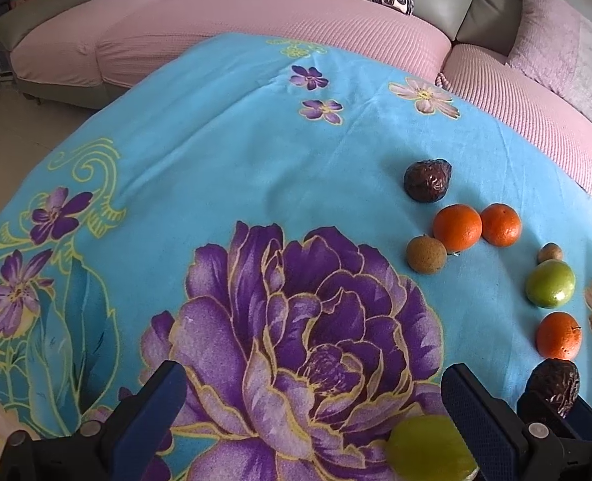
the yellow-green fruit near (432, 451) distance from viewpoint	10.4 centimeters
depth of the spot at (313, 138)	24.3 centimeters
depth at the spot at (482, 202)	23.1 centimeters
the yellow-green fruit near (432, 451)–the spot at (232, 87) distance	32.5 centimeters
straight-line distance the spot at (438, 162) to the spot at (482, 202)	5.8 centimeters
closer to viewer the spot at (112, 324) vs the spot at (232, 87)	the spot at (112, 324)
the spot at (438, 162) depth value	21.9 centimeters
